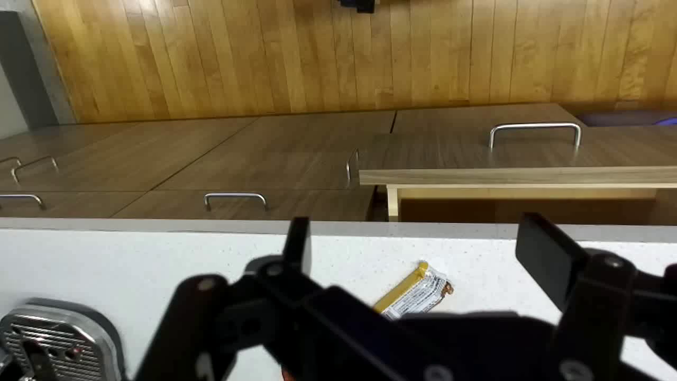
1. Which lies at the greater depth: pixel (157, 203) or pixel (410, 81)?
Pixel (410, 81)
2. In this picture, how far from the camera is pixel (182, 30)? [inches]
50.2 in
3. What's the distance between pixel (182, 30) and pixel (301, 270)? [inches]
54.1 in
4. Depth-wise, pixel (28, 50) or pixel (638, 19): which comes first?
Pixel (638, 19)
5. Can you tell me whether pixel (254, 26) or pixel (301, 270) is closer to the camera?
Pixel (301, 270)
